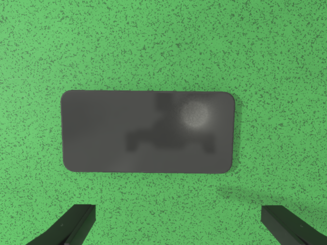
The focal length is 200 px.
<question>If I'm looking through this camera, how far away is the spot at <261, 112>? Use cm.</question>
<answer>approx. 18.6 cm</answer>
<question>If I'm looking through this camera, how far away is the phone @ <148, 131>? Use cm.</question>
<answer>approx. 18.0 cm</answer>
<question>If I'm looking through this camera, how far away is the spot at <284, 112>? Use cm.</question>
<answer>approx. 18.6 cm</answer>
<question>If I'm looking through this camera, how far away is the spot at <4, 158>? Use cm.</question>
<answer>approx. 19.1 cm</answer>
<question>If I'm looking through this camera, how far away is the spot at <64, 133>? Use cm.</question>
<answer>approx. 18.0 cm</answer>
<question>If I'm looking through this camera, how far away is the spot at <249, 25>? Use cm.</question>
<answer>approx. 17.8 cm</answer>
